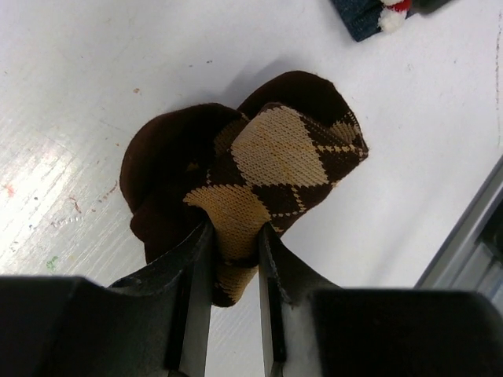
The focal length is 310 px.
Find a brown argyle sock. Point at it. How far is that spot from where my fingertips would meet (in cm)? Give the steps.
Where the fingertips would meet: at (238, 227), depth ≈ 14.9 cm
Brown argyle sock: at (255, 165), depth ≈ 12.4 cm
Forward = object depth - fingertip depth = 12.4 - 14.9 = -2.5 cm
Right of the fingertips ≈ 0.8 cm
Down from the fingertips ≈ -2.8 cm
Distance = √(forward² + right² + down²) = √((-2.5)² + 0.8² + (-2.8)²) = 3.8 cm
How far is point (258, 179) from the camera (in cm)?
12.4
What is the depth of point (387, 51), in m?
0.19
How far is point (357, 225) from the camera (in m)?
0.21
